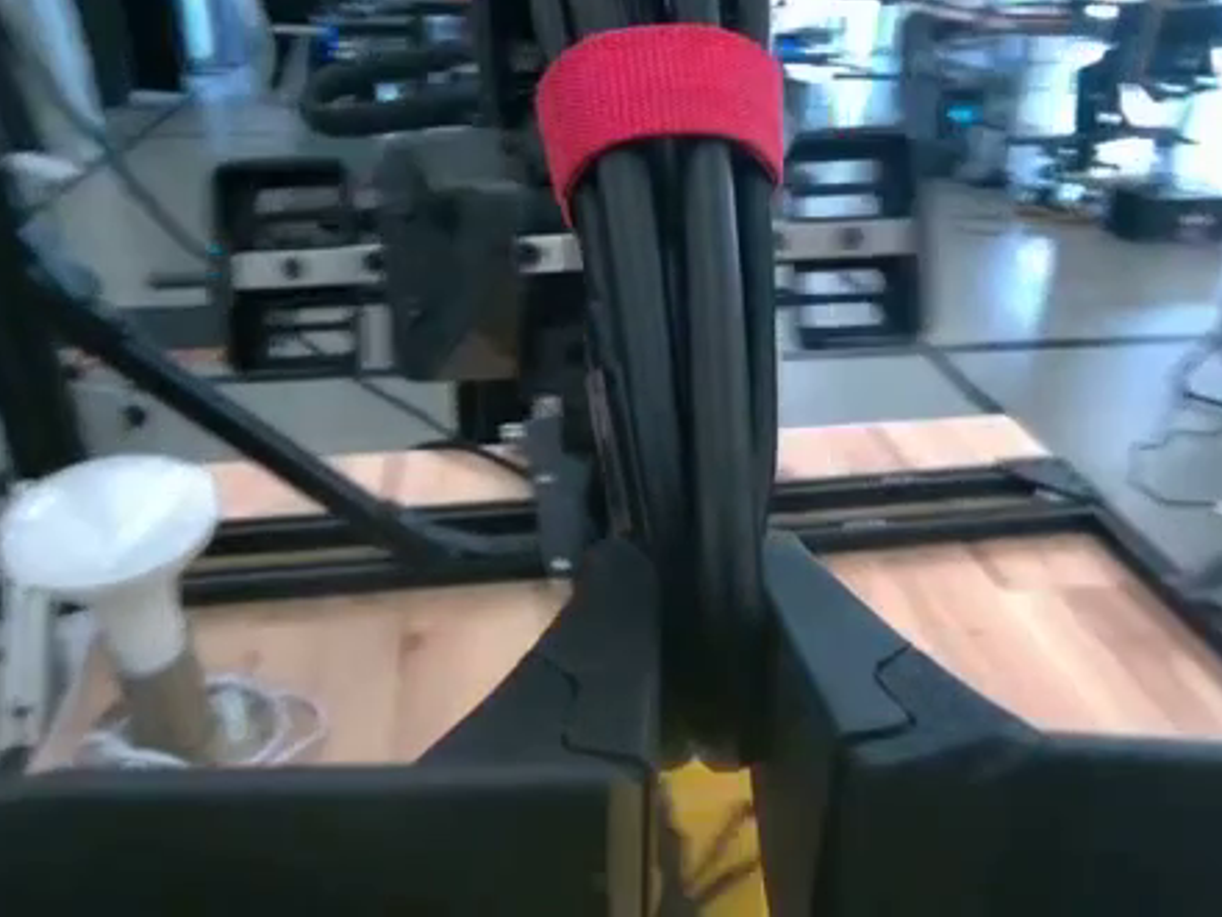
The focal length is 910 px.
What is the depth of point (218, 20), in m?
4.758
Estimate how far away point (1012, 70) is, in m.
4.706
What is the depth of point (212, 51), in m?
4.817
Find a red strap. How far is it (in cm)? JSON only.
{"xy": [656, 98], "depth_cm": 9.7}
